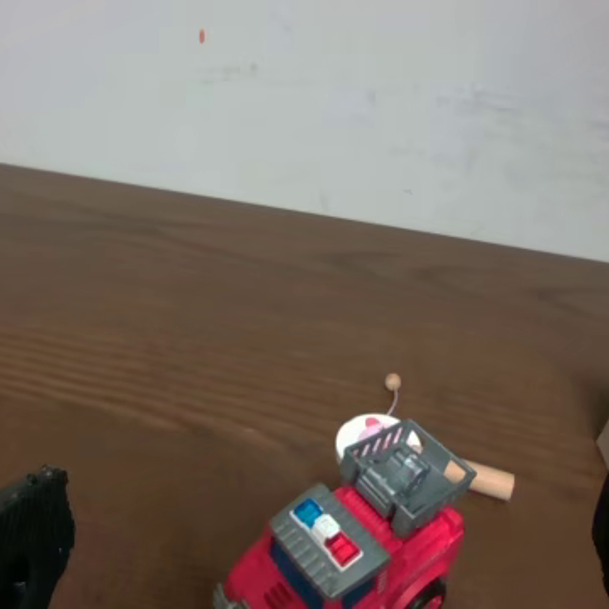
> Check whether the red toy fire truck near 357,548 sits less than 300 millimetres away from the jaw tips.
yep
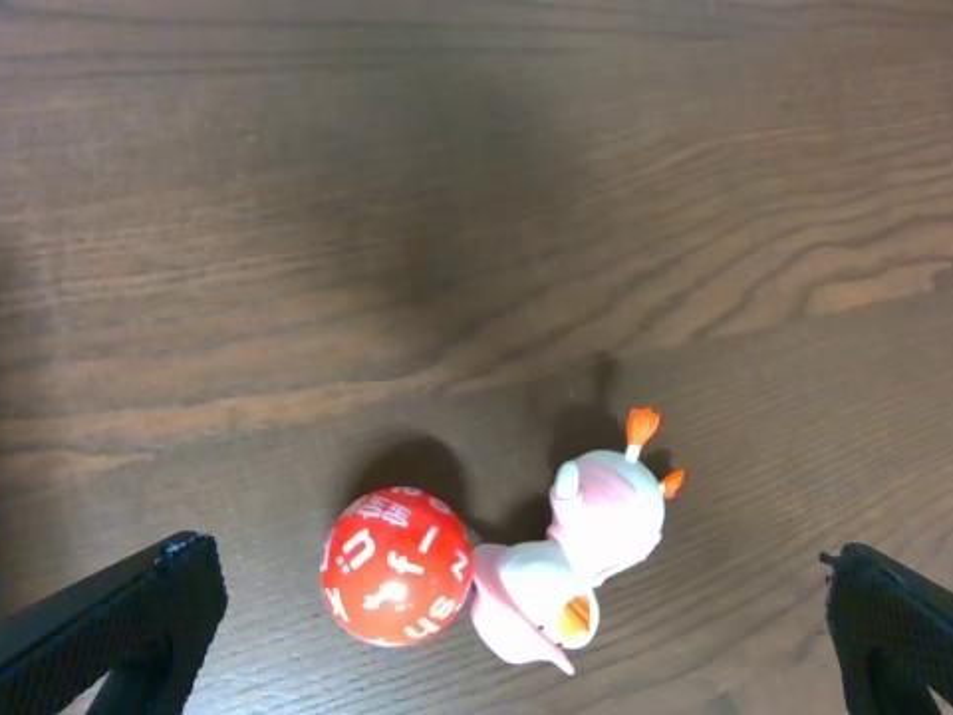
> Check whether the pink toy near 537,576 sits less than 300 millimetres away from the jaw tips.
yep
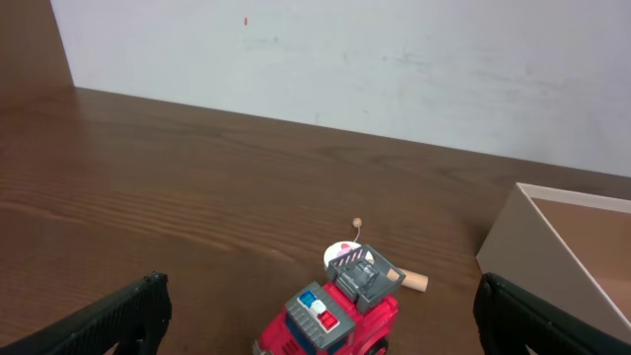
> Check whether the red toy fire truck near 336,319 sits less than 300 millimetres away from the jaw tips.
yep
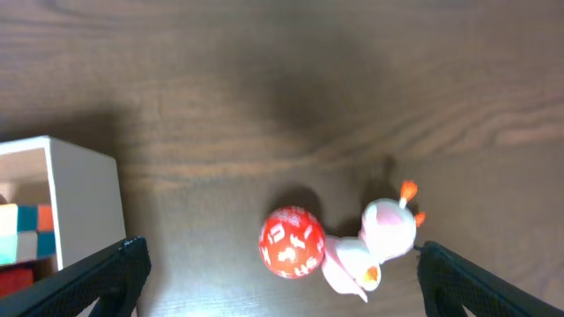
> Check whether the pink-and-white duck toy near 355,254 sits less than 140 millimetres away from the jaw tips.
nope
